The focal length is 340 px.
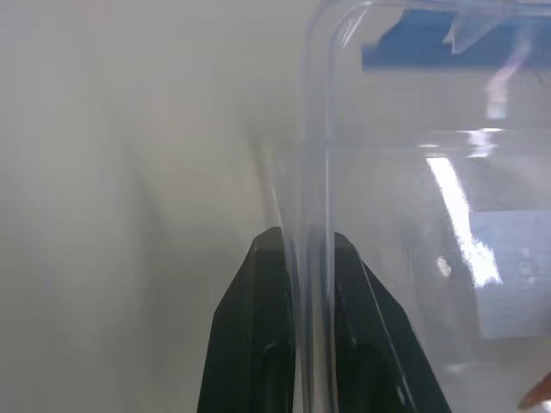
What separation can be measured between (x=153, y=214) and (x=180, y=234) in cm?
1.1

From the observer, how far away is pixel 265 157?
0.407ft

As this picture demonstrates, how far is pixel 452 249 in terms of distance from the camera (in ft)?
0.386

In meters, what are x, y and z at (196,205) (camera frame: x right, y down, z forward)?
(-0.027, -0.001, 0.117)

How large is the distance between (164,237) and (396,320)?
0.249ft

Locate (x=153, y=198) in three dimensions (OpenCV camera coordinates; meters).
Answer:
(-0.041, -0.003, 0.115)

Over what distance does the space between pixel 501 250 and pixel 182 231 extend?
111mm

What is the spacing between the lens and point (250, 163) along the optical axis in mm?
123

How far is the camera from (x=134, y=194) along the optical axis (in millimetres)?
114

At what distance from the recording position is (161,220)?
0.113 meters

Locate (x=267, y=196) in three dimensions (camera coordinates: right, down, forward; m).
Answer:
(-0.003, -0.004, 0.122)

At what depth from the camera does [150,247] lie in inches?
4.27

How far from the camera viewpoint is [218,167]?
12.0cm

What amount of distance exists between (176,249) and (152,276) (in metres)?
0.011

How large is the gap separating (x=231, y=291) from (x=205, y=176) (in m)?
0.059

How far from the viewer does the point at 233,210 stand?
0.118 metres

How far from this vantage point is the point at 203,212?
0.382 feet

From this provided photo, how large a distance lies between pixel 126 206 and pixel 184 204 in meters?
0.019
